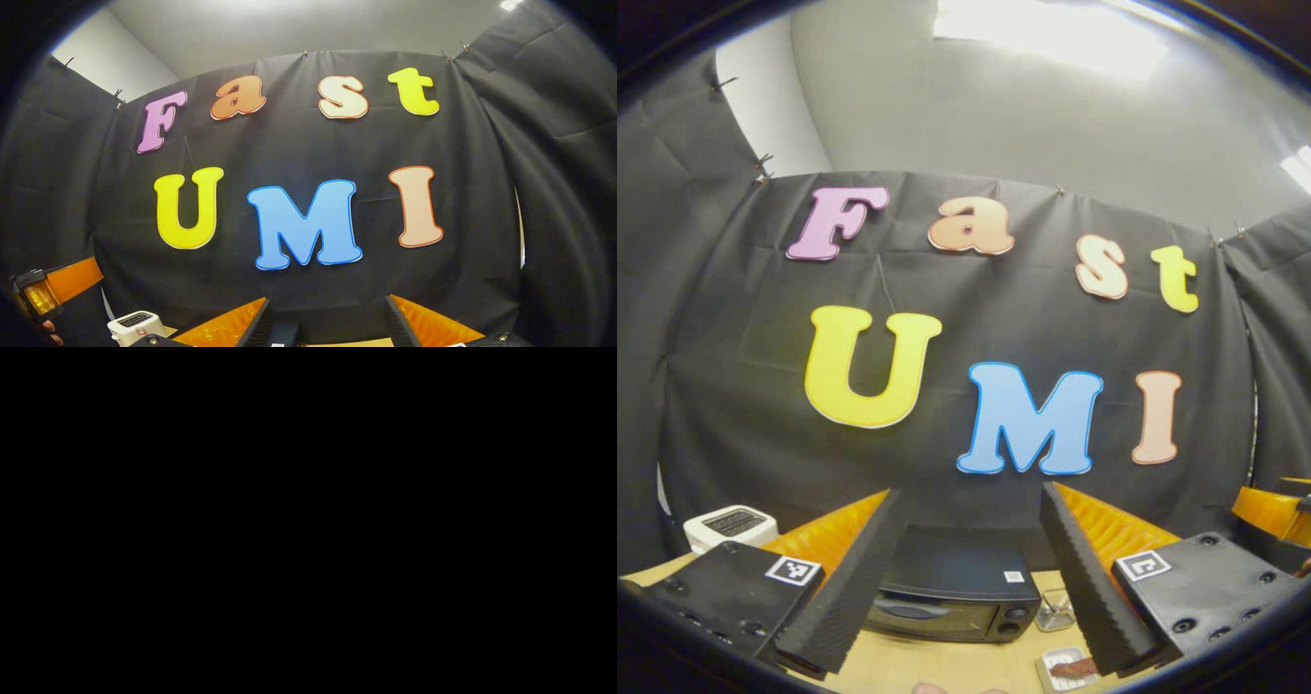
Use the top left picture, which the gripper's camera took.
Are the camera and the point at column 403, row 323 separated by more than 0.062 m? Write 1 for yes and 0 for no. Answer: 1
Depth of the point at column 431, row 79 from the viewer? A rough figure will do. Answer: 81 cm.
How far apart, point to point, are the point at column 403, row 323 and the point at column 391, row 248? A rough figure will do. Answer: 60 cm.
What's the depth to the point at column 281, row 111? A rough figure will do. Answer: 80 cm.
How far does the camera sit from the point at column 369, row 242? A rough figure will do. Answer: 64 cm.
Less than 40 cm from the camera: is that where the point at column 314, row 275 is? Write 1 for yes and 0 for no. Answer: 0
